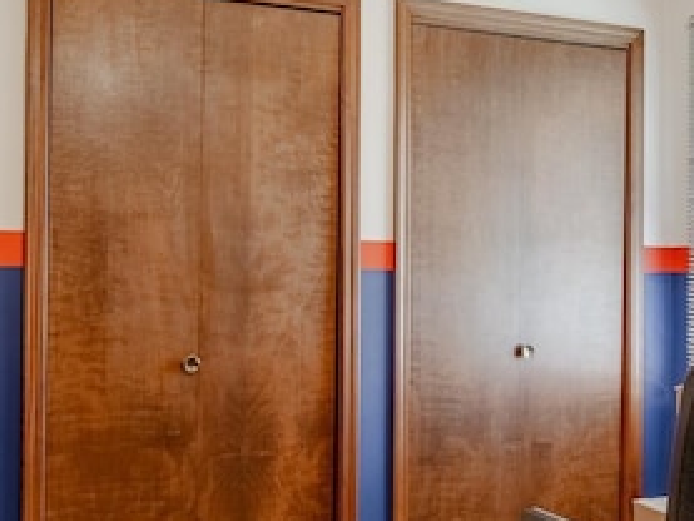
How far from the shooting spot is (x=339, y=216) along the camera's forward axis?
3027mm

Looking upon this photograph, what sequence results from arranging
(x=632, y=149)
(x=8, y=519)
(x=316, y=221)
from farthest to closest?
(x=632, y=149) → (x=316, y=221) → (x=8, y=519)

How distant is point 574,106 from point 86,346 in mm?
2075

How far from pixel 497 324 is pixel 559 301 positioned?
295 mm

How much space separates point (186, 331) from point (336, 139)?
33.4 inches

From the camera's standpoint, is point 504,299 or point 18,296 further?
point 504,299

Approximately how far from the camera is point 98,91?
105 inches

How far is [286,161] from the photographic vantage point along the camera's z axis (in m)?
2.95

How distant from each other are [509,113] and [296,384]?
51.2 inches

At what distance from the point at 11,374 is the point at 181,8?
1.27 m

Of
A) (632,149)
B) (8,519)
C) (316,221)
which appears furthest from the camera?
(632,149)

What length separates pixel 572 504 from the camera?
346cm

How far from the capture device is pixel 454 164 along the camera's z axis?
10.6 feet

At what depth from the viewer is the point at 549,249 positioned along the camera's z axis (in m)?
3.42

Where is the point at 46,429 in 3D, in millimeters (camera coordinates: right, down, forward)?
(-915, 514, 2571)

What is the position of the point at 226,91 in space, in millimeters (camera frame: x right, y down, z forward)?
(-401, -557, 2853)

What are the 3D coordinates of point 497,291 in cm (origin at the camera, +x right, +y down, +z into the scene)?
(55, 12, 331)

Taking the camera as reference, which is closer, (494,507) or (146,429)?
(146,429)

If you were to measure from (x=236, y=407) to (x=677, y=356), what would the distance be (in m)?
1.89

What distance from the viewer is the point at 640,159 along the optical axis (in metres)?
3.60

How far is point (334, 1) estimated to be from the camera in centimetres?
302

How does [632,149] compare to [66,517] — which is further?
[632,149]

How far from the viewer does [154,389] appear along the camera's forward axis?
8.96ft
